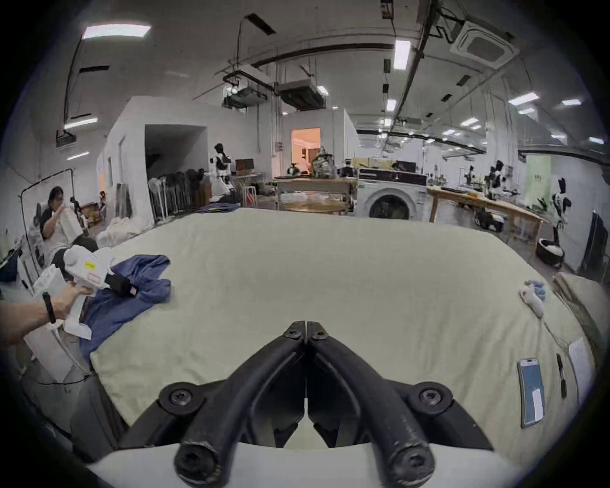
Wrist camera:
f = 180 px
<question>How far does pixel (212, 298) lie from the point of view of this shot?</question>
<answer>Pixel (212, 298) appears at a camera distance of 1.2 ft.</answer>
<question>From this vantage point, how far off is pixel (254, 94)?</question>
<answer>The camera's distance to pixel (254, 94) comes out to 13.7 ft.</answer>
<question>From where the camera is, is pixel (176, 261) the more distant one compared to pixel (300, 205)?</question>
<answer>nope</answer>
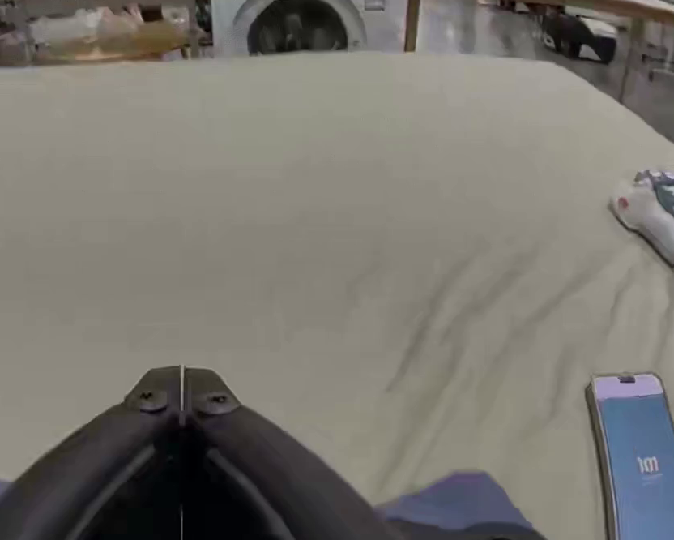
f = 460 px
<question>How far does pixel (434, 271) lie from the point of view of this shot?</question>
<answer>Pixel (434, 271) appears at a camera distance of 1.4 ft.</answer>
<question>From this vantage point, how far off is pixel (548, 191)?</question>
<answer>The camera's distance to pixel (548, 191) comes out to 1.8 ft.</answer>
<question>From where the camera is, is pixel (484, 173) the more distant one compared to pixel (26, 375)?</question>
<answer>yep</answer>
